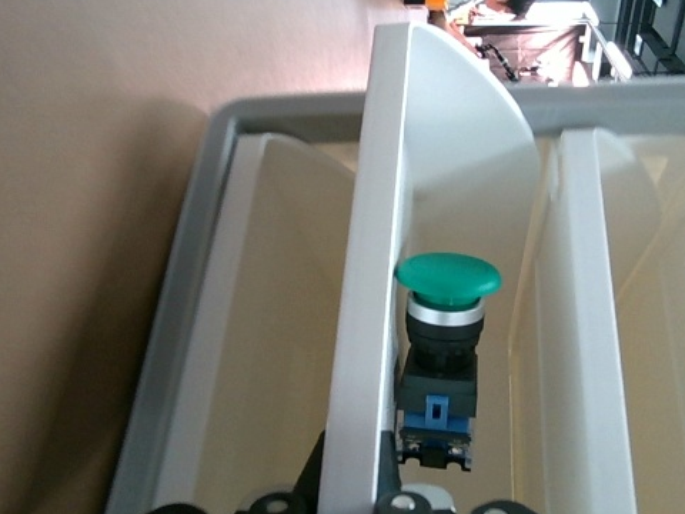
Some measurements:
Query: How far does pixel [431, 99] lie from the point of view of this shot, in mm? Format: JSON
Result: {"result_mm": 199}
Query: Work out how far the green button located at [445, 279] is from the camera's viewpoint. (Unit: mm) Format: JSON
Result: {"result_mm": 191}
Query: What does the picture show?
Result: A green-capped push button rests between the white dividers of a bin, seen from a gripper's camera.
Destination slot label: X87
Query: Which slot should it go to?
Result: It should go to slot X87.
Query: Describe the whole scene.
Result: A push button with a green mushroom-shaped cap and a black and blue body sits in one section of a pale divided bin with a grey rim. Dark gripper parts show along the bottom edge. A plain brownish surface lies to the left, and a bright, cluttered background is visible at the top right.
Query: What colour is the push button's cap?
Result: Green
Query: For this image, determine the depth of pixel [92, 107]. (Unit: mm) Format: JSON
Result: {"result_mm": 171}
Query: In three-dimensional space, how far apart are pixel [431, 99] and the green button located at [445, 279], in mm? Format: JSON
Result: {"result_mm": 66}
